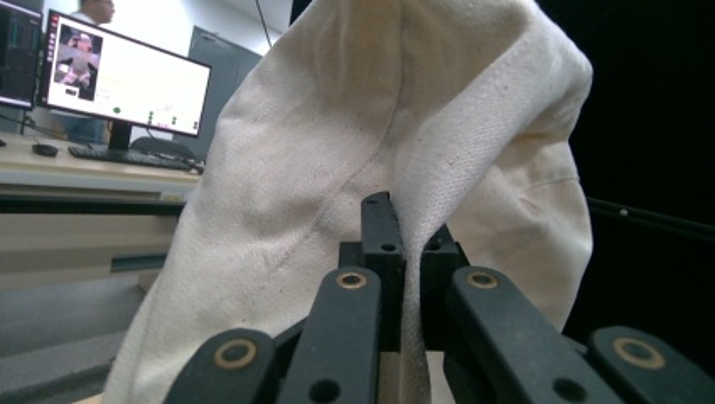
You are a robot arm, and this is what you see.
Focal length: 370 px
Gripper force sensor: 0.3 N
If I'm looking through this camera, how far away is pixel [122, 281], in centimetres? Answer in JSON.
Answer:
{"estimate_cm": 205}
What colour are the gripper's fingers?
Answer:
Black
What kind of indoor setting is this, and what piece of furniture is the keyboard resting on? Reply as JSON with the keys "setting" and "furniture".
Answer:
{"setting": "office or lab", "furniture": "desk"}
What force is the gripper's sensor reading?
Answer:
0.3 N
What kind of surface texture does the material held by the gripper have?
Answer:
A woven texture
